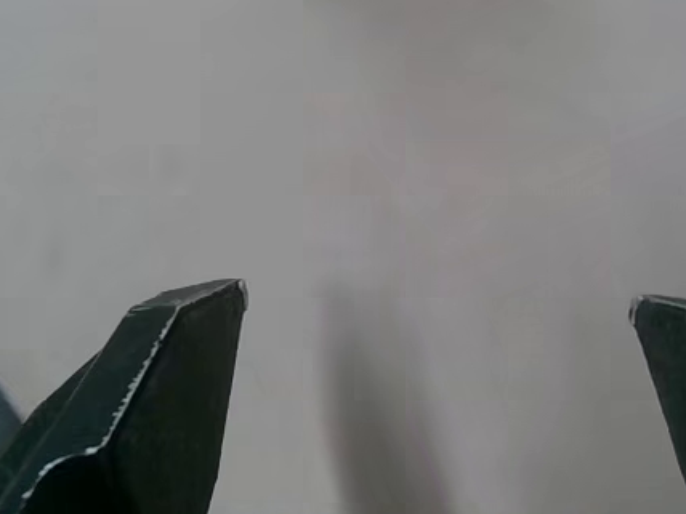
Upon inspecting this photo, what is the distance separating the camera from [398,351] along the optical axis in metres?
0.127

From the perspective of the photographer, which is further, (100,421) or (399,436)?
(399,436)

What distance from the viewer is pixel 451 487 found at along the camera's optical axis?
117 millimetres

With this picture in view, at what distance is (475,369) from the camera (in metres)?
0.122

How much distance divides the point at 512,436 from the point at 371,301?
0.129 feet

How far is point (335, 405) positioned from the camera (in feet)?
0.416

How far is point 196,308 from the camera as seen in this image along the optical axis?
0.259ft

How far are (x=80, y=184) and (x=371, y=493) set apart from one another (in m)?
0.097

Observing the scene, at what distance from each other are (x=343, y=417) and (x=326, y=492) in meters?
0.015

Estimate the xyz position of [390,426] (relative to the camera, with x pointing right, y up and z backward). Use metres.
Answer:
(0.009, -0.033, -0.123)

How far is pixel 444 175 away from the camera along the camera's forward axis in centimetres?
13.9

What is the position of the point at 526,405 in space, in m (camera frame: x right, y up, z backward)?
(0.034, -0.028, -0.116)

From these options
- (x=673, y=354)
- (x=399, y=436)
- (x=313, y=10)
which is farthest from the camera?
(x=313, y=10)

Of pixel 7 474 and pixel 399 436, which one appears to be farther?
pixel 399 436

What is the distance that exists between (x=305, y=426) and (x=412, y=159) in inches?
2.46

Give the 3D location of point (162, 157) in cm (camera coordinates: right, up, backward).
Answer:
(-4.2, 2.3, -15.3)

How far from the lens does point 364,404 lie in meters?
0.126

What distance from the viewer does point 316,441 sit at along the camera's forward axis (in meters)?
0.126

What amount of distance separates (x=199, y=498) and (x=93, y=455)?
0.84 inches

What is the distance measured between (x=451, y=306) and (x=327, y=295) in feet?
0.086

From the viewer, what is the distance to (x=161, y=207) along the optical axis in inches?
5.83

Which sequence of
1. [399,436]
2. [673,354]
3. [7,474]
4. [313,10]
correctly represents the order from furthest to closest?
[313,10]
[399,436]
[673,354]
[7,474]
